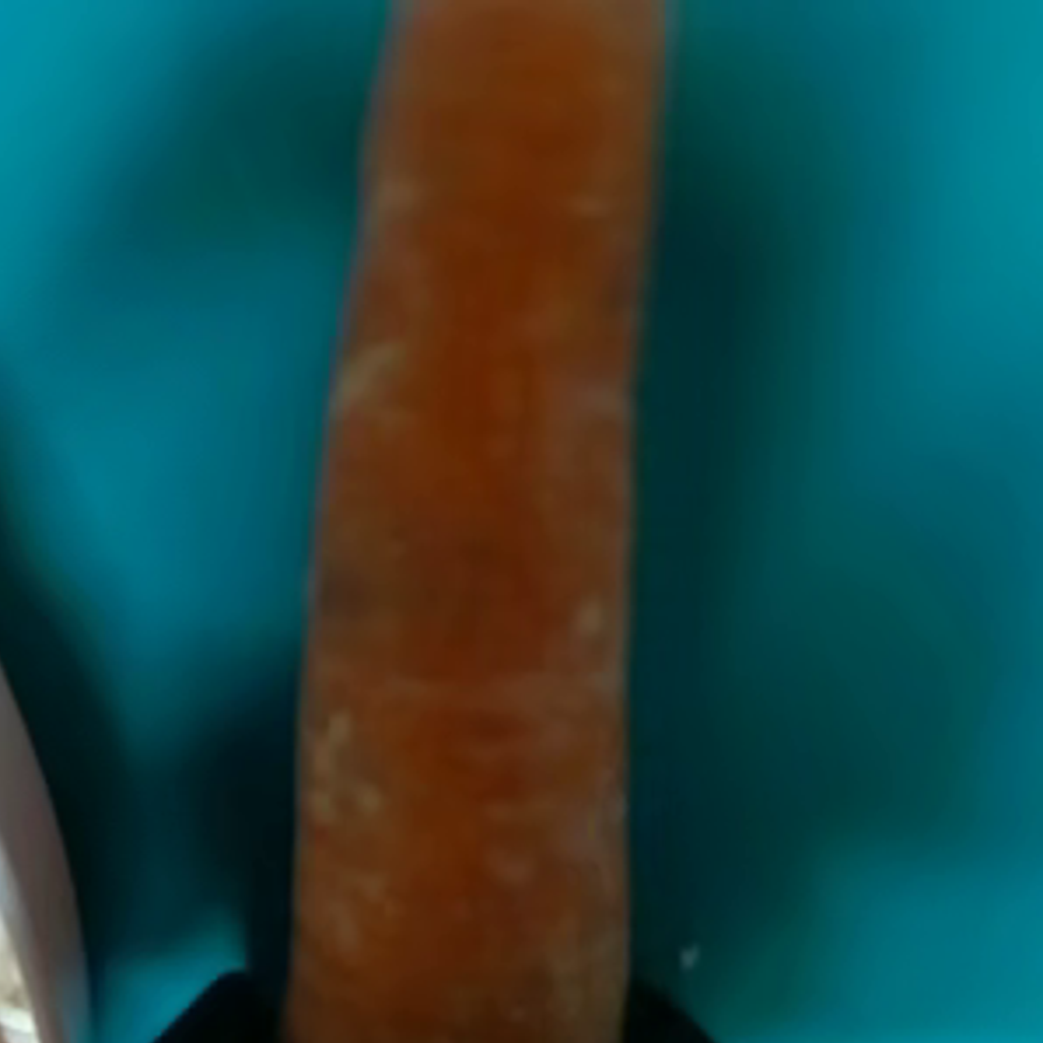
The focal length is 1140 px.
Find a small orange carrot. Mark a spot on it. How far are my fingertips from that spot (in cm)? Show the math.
Where the fingertips would meet: at (434, 1036), depth ≈ 9.5 cm
Small orange carrot: at (460, 876), depth ≈ 6.9 cm
Ahead = object depth - fingertip depth = 6.9 - 9.5 = -2.6 cm
Right of the fingertips ≈ 0.2 cm
Down from the fingertips ≈ -1.9 cm
Straight-line distance = √(ahead² + right² + down²) = √((-2.6)² + 0.2² + (-1.9)²) = 3.2 cm
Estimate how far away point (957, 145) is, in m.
0.069
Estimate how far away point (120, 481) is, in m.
0.084
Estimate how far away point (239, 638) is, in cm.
8.7
